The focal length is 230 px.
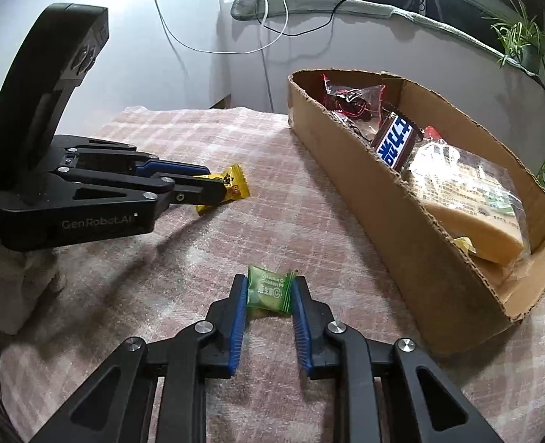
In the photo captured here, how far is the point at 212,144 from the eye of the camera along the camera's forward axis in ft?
0.745

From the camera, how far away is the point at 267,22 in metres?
0.457

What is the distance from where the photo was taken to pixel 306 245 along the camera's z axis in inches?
5.80

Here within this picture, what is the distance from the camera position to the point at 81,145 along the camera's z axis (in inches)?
4.64

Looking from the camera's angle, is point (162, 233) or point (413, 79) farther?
point (413, 79)

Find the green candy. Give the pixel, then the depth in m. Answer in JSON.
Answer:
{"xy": [267, 291], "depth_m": 0.122}

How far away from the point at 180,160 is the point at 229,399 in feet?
0.669

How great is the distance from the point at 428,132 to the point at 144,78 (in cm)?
49.0

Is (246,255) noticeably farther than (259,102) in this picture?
No

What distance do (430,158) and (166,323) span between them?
0.206 meters

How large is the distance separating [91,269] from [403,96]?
1.235 ft

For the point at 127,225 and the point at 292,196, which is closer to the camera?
the point at 127,225

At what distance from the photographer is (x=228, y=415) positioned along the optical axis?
0.270 ft

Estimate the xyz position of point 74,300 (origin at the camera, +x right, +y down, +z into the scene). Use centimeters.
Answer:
(-14.3, 5.7, 11.6)

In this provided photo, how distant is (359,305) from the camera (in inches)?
4.70

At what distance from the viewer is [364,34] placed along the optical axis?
0.409 metres

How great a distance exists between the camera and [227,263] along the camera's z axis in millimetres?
141

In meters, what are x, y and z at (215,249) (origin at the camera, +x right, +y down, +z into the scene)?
(-0.037, 0.018, 0.148)
